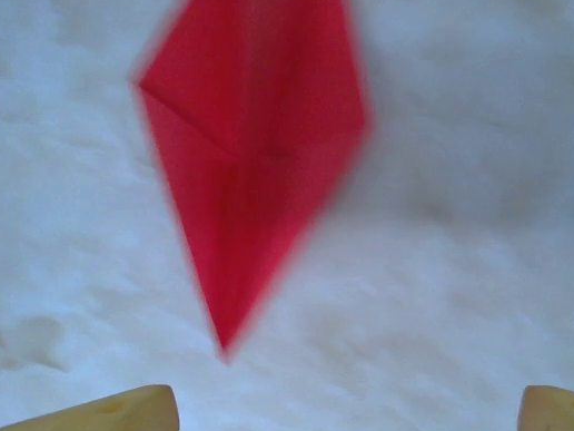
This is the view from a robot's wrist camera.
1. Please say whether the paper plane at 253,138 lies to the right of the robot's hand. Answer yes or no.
No.
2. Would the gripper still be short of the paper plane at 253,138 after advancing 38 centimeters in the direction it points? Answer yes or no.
No.
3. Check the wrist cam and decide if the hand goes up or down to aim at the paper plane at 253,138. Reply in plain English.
That's a move up.
